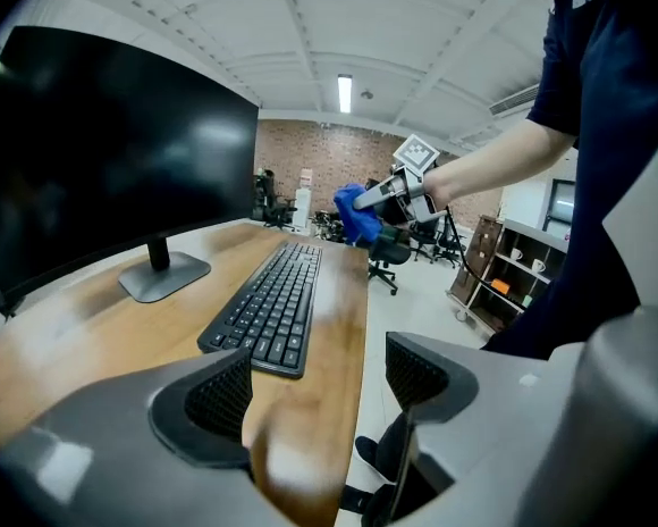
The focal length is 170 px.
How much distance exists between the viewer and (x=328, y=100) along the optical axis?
268.7 cm

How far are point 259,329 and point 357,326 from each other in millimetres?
164

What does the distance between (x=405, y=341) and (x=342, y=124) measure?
445.4cm

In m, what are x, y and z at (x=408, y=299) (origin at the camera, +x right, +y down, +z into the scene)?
(0.893, 0.403, 1.820)

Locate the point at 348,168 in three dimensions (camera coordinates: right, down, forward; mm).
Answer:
(475, -2164, 3592)

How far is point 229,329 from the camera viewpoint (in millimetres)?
201

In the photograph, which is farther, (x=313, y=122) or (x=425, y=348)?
(x=313, y=122)

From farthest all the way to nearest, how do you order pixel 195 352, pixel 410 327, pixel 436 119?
pixel 436 119
pixel 410 327
pixel 195 352

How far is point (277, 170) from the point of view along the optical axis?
3638 mm

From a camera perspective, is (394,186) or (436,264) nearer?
(394,186)

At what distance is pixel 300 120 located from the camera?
3217 mm

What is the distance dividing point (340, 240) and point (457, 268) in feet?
8.61

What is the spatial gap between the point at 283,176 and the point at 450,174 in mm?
4138

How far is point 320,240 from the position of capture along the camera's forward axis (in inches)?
27.89

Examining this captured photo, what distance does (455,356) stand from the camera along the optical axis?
6.8 cm

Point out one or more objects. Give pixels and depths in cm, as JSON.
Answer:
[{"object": "keyboard", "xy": [271, 302], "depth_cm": 27.5}, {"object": "cloth", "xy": [359, 215], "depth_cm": 34.5}]

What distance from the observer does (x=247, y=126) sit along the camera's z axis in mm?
376

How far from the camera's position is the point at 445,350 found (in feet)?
0.25
